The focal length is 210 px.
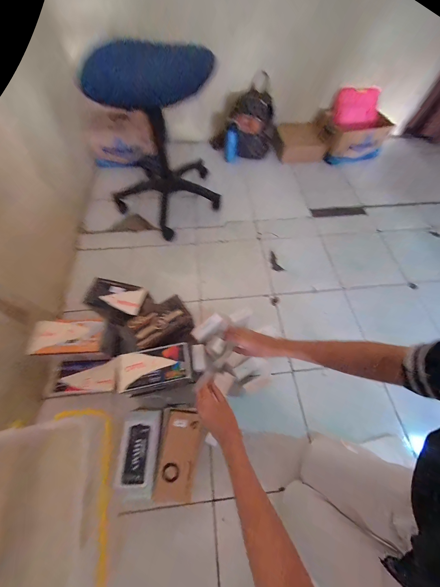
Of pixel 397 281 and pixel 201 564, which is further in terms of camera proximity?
pixel 397 281

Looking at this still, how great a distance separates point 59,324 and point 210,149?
1239 mm

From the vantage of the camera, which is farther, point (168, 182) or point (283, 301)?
point (168, 182)

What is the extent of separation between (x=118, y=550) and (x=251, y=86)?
1657mm

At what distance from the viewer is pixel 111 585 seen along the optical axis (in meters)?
0.514

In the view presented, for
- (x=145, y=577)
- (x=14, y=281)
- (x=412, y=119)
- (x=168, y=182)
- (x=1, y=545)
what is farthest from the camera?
(x=412, y=119)

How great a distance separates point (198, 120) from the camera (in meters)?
1.163

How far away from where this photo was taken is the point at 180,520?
2.112 ft

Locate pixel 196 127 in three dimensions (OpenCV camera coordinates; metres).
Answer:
(-0.133, -0.938, 1.201)

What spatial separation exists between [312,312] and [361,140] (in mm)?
1228

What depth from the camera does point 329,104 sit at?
42.75 inches

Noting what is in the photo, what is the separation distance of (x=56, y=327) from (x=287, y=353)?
604 mm

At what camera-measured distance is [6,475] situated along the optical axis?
1.805ft

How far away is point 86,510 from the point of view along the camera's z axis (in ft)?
1.932

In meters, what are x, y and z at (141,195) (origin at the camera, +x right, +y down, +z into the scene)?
(-0.380, -0.472, 1.030)

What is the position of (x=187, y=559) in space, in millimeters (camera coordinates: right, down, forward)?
(-89, 728, 582)

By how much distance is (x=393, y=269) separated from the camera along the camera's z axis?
1.070m

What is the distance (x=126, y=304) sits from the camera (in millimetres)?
611

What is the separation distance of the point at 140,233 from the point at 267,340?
0.739 metres

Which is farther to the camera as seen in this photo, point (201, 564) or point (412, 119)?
point (412, 119)

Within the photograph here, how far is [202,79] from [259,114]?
29.6cm

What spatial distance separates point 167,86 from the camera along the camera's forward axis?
3.437ft

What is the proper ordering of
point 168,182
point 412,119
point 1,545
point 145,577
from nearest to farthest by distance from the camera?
point 1,545 < point 145,577 < point 168,182 < point 412,119
